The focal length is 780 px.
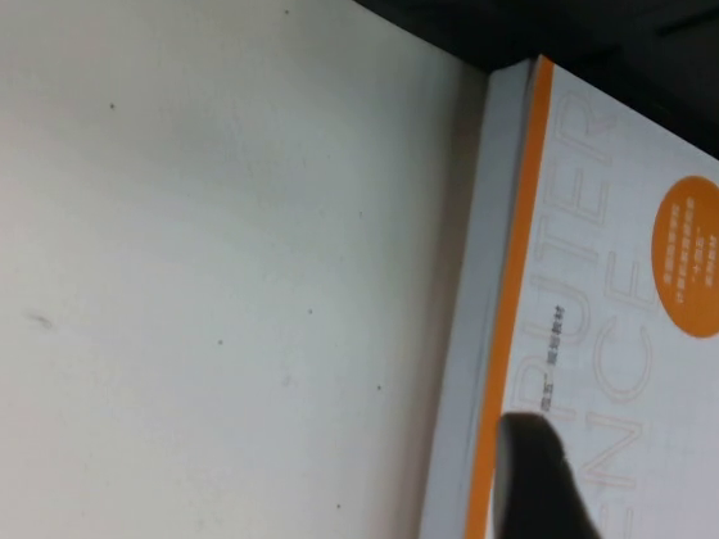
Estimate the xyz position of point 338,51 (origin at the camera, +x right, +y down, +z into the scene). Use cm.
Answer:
(-0.6, -6.5, 23.4)

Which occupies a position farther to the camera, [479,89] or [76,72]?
[479,89]

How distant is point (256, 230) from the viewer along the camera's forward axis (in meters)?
0.214

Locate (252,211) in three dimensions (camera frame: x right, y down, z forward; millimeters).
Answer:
(-29, -16, 214)

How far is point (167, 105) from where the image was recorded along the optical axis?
7.86 inches

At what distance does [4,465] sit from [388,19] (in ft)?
0.533

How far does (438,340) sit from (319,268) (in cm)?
5.3

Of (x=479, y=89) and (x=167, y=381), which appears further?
(x=479, y=89)

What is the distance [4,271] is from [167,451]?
0.058 m

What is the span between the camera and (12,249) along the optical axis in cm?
17.4

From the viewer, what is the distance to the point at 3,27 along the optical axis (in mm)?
176

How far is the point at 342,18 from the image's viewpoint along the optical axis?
0.234 m

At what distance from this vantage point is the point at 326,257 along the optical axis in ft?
0.756

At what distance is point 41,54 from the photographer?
7.12 inches

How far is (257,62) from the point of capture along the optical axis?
21.8 centimetres

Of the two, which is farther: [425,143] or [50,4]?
[425,143]

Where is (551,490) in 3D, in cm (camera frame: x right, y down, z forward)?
(2.2, 2.5, 8.8)

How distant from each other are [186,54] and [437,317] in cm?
11.4

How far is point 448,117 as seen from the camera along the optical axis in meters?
0.261

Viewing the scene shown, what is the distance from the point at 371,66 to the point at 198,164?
0.069 m

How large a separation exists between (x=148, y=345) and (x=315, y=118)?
8.3 cm
